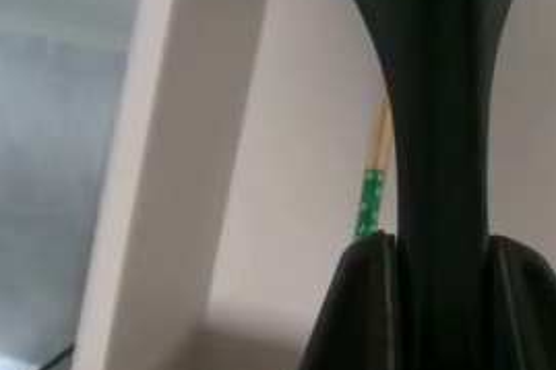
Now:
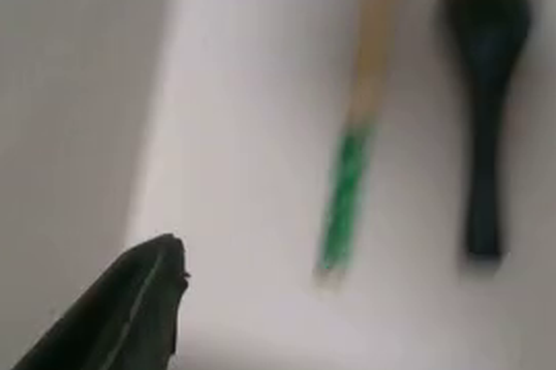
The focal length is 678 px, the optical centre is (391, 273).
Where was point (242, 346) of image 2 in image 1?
[295, 330]
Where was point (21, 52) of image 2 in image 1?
[172, 154]
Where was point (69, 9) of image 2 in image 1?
[194, 120]
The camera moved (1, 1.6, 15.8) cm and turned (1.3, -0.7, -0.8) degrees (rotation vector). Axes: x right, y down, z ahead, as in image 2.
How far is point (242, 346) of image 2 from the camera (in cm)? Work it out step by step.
In image 1: (295, 330)
Lens distortion: small
Corrected for the turn = (295, 330) rotated by (-1.3, 0.7, 0.8) degrees = (302, 344)
Disparity in x = 302 - 242 = 60 px
Pixels from centre = 302 - 391 = -89 px
Depth = (focal length * move right - pixels from centre * move ahead) / disparity = (678 * 1 - (-89) * 15.8) / 60 = (678 - (-1406.2)) / 60 = 2084.2 / 60 = 34.7 cm
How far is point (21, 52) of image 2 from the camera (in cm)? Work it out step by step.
In image 1: (172, 154)
Lens distortion: small
Corrected for the turn = (172, 154) rotated by (-1.3, 0.7, 0.8) degrees = (183, 167)
Disparity in x = 183 - 21 = 162 px
Pixels from centre = 183 - 391 = -208 px
Depth = (focal length * move right - pixels from centre * move ahead) / disparity = (678 * 1 - (-208) * 15.8) / 162 = (678 - (-3286.4)) / 162 = 3964.4 / 162 = 24.5 cm
